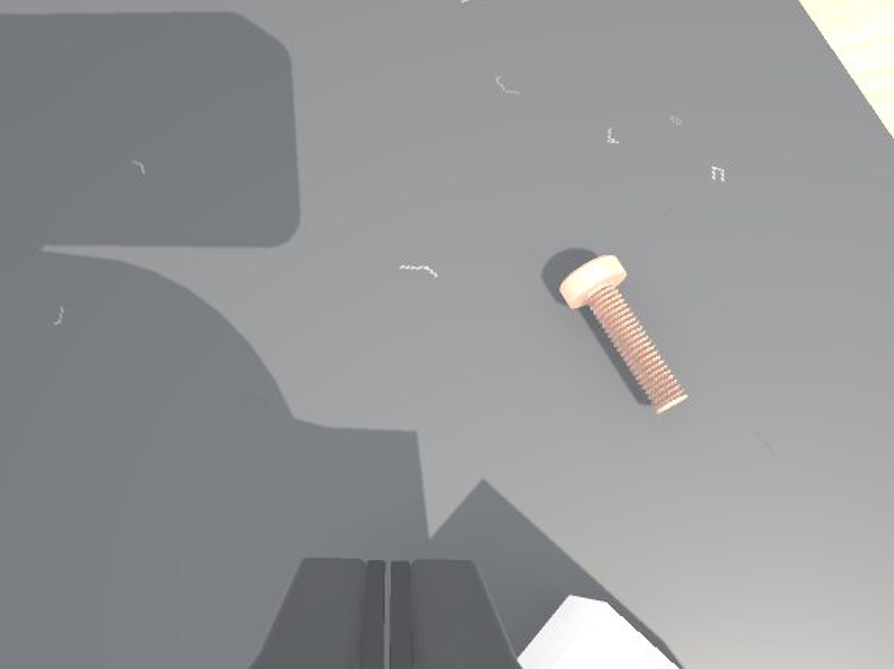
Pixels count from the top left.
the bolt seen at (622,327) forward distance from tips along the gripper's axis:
4.3 cm.
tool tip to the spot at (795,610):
7.1 cm.
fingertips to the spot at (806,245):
10.4 cm.
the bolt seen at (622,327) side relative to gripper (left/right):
Right.
